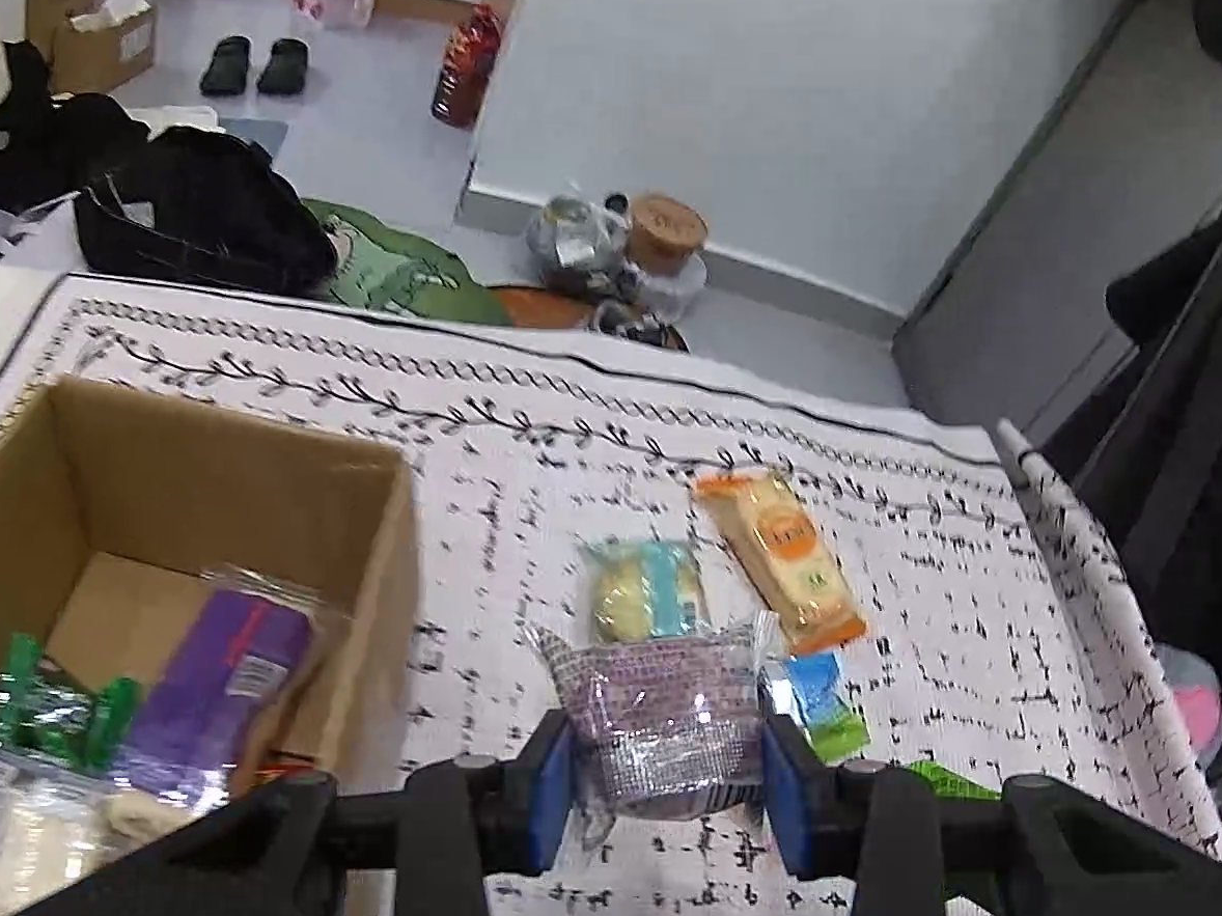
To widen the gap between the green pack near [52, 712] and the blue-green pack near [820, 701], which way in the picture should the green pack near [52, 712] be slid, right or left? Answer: left
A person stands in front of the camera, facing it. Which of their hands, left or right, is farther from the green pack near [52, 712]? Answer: left
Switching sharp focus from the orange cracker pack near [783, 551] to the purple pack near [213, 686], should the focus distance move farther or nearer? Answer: nearer
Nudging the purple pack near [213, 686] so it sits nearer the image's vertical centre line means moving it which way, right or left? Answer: right
